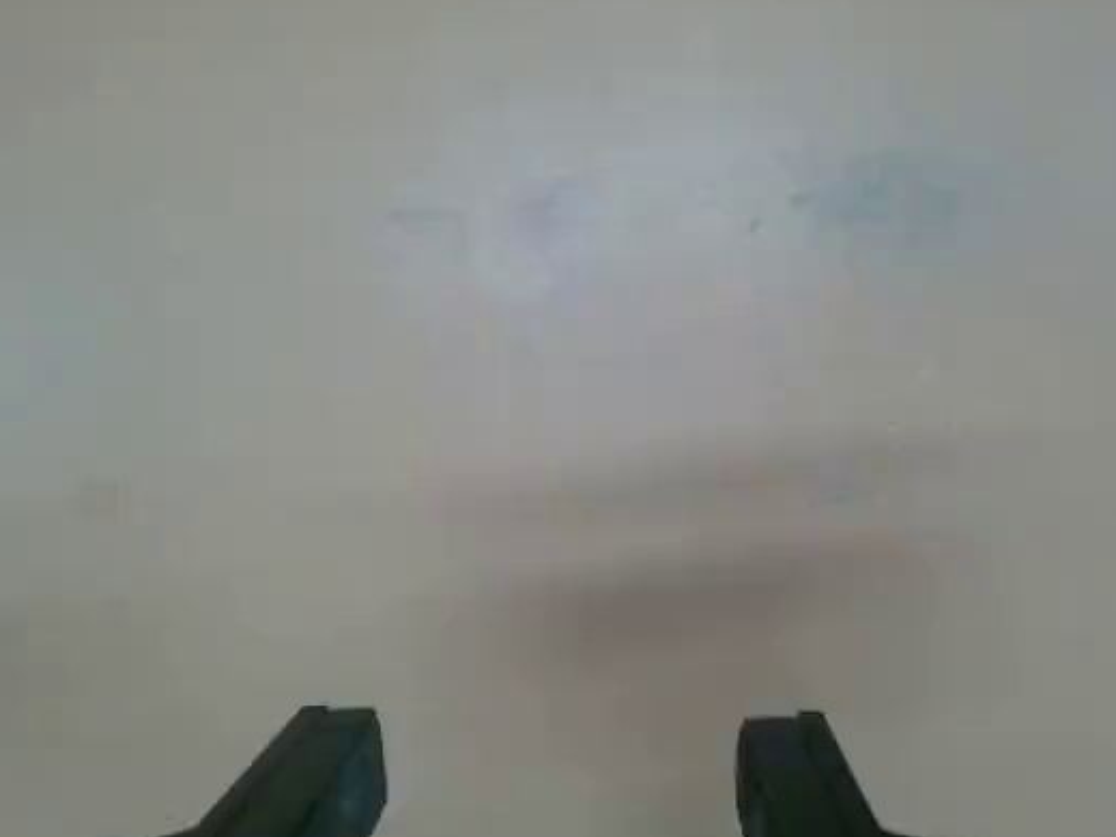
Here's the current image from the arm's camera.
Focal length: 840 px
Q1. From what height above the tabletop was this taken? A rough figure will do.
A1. 54 centimetres.

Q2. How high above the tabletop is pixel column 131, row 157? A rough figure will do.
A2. 0 centimetres.

